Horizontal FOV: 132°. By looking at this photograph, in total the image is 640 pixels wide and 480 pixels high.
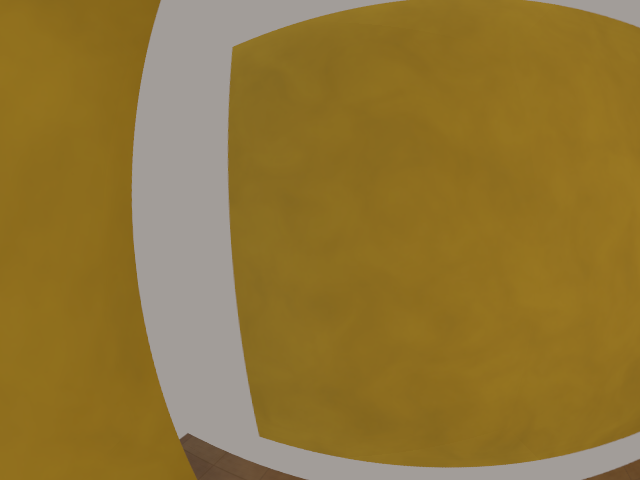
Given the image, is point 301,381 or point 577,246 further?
point 301,381

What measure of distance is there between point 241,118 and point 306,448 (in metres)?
2.125

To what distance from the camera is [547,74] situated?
85.3cm

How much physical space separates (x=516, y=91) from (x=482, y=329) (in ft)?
3.711

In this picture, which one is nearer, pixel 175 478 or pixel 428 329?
pixel 175 478

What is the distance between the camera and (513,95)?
0.945 meters

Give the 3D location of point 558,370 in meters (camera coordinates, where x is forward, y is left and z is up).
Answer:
(0.930, -1.218, -0.666)

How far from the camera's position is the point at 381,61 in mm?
1154

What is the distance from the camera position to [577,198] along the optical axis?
0.874 metres

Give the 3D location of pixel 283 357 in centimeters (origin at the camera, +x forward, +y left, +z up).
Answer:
(147.2, 20.8, -66.8)

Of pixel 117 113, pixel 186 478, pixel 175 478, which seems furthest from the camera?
pixel 186 478

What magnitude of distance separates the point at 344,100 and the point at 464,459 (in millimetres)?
2119

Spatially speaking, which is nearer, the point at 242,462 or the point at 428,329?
the point at 428,329

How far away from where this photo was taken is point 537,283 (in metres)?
0.980

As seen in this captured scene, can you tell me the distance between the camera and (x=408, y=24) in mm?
1078

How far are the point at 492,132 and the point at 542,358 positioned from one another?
1.115 m

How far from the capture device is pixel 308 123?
1.315 metres

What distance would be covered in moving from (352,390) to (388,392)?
196 mm

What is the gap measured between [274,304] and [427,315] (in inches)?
31.23

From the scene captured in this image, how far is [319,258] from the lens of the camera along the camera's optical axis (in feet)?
4.423

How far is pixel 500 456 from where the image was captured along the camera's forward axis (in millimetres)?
1035

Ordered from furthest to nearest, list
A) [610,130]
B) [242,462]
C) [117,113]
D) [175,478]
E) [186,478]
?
[242,462] → [610,130] → [186,478] → [175,478] → [117,113]

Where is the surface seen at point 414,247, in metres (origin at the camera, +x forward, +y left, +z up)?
(1.183, -0.420, -0.033)
